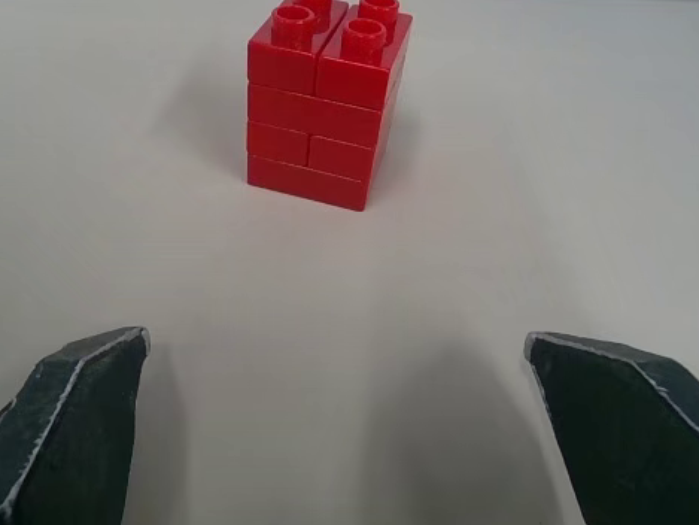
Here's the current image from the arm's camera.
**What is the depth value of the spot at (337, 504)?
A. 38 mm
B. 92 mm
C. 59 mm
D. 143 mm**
B.

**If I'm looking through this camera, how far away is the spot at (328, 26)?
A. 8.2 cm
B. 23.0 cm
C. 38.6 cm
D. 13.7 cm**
D.

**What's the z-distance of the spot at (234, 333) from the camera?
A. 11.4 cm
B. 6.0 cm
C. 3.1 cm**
A.

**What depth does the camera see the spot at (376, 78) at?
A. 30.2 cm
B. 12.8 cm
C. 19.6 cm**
B.

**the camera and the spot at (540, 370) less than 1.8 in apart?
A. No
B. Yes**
A.

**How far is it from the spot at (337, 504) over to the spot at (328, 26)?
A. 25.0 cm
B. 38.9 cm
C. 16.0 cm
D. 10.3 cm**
D.

